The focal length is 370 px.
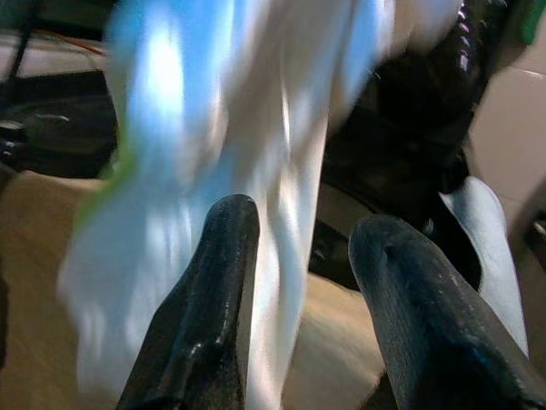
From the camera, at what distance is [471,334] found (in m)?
0.058

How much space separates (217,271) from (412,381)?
1.64 inches

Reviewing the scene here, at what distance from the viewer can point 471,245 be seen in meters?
0.304

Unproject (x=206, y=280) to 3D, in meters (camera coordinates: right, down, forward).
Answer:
(-0.012, 0.013, 0.066)

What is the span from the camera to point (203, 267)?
0.069 meters

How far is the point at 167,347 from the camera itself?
58 mm

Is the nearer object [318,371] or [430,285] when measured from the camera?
[430,285]

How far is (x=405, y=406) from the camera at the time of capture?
0.072 metres

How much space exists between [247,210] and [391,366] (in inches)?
1.90

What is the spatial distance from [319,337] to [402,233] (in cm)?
16.2

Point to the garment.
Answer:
(225, 140)

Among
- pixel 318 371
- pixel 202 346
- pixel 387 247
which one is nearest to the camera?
pixel 202 346

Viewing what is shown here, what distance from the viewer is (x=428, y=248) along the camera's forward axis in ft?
0.246

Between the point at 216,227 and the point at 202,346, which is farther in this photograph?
the point at 216,227

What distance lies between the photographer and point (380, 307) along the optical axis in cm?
8.3

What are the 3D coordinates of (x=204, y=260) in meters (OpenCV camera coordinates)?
(-0.013, 0.011, 0.071)

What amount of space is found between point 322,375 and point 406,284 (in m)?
0.179

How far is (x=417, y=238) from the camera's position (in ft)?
0.258
